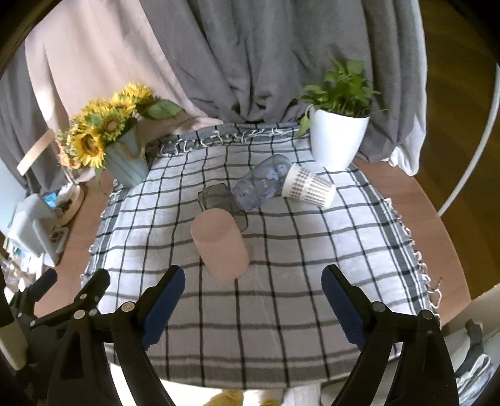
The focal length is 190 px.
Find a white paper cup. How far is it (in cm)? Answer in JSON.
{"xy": [302, 185], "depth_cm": 34.0}
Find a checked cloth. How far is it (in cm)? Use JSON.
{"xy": [266, 329], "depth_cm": 24.5}
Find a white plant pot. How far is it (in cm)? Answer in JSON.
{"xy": [337, 136], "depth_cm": 35.4}
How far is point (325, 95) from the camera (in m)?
0.308
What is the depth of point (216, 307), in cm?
27.0
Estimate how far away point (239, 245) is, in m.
0.258
